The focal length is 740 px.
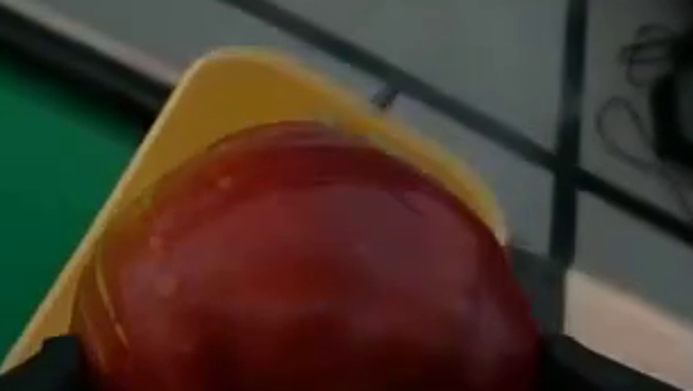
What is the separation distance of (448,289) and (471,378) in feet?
0.038

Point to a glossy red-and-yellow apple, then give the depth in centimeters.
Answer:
(307, 362), 8.9 centimeters

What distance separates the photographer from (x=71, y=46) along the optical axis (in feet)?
1.098

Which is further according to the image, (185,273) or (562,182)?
(562,182)

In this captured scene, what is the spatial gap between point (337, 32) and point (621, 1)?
102.2cm

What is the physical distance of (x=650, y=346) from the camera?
0.449 m

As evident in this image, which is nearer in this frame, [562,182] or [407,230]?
[407,230]

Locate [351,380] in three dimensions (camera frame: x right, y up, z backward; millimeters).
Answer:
(0, -23, -90)

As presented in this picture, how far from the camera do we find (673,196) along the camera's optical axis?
195.9cm

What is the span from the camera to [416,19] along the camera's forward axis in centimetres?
184.0

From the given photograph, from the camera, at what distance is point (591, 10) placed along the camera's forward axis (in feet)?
7.220

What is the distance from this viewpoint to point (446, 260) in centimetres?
10.0

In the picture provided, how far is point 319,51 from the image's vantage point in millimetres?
1642

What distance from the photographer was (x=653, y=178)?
1.957 m

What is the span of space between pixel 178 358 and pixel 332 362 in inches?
0.76

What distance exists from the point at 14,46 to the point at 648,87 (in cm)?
206.7

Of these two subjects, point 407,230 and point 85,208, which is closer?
point 407,230

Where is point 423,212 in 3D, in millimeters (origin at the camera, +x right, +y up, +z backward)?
(10, -2, -103)
